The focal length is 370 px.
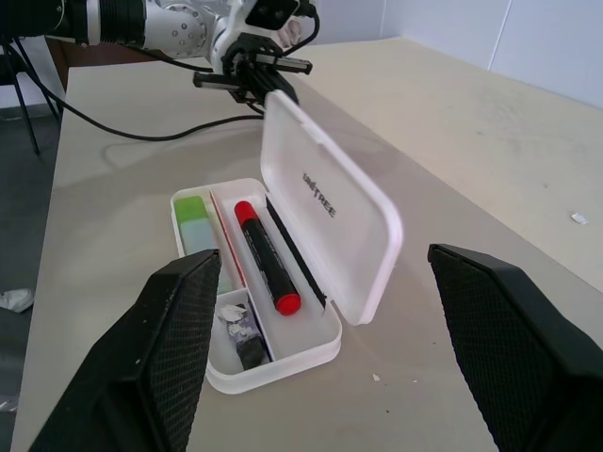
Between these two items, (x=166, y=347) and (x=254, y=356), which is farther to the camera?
(x=254, y=356)

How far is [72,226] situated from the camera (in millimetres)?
329

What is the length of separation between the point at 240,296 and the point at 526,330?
20.8cm

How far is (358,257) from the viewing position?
0.719ft

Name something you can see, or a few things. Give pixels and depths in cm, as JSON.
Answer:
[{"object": "red marker", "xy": [266, 257], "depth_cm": 27.5}, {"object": "raised lid", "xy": [331, 212], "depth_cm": 25.0}, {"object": "green marker", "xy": [192, 212], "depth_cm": 31.7}]

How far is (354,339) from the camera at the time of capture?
24.4cm

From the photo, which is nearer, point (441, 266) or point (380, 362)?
point (441, 266)

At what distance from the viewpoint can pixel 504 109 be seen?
571mm

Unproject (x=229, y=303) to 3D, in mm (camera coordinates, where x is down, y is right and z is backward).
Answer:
(54, -46, -255)

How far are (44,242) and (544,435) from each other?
359mm

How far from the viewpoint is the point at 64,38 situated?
0.340m

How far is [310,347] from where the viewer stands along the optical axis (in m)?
0.236

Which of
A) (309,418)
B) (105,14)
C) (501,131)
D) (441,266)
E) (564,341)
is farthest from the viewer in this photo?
(501,131)

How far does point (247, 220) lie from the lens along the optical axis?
12.21 inches

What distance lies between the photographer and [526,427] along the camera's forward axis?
0.063 meters

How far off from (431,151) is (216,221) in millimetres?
287

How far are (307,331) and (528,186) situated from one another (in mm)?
310

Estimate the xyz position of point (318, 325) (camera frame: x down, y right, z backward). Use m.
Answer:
(0.067, 0.015, -0.248)
